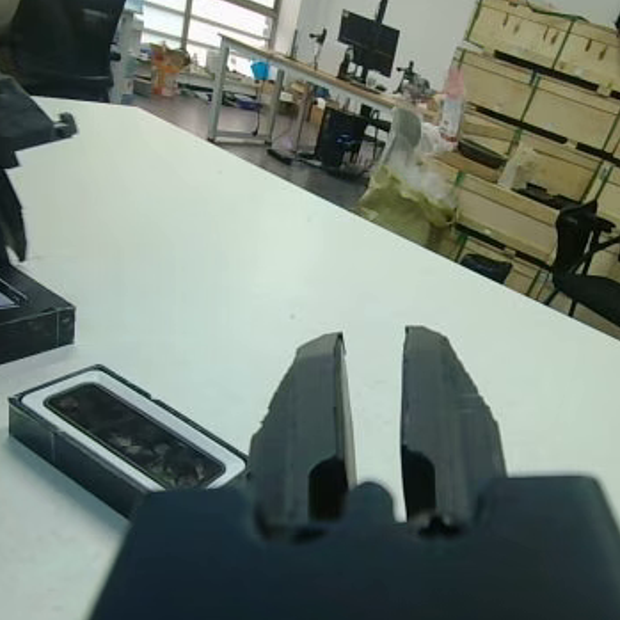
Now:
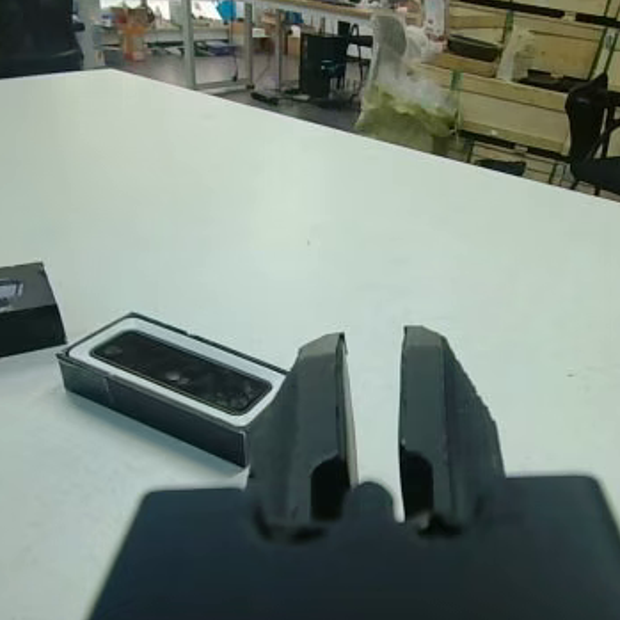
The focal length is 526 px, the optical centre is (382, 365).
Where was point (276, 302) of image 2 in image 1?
[247, 375]
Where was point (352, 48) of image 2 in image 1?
[370, 129]
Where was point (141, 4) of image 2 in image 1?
[180, 47]
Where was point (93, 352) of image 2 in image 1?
[47, 402]
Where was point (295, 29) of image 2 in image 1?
[321, 101]
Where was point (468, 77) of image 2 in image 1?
[471, 178]
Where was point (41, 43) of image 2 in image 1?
[74, 64]
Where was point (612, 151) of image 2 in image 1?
[592, 271]
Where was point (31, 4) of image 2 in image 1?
[73, 25]
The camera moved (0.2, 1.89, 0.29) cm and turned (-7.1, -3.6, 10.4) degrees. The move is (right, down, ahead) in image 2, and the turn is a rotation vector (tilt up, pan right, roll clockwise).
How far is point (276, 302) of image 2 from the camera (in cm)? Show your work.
Same point in image 1: (247, 375)
Lens distortion: small
Corrected for the turn = (247, 375) rotated by (7.1, 3.6, -10.4) degrees = (279, 331)
Parallax in y = 331 - 302 = 29 px
Pixels from centre = 331 - 365 = -34 px
Depth = (focal length * move down - pixels from centre * move ahead) / parallax = (526 * 1.89 - (-34) * 0.29) / 29 = (994.14 - (-9.86)) / 29 = 1004 / 29 = 34.6 cm
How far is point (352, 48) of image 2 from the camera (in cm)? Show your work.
Same point in image 1: (370, 129)
Lens distortion: small
Corrected for the turn = (370, 129) rotated by (7.1, 3.6, -10.4) degrees = (352, 50)
Parallax in y = 50 - 48 = 2 px, too small to triangulate
Depth by eye: about 399.6 cm
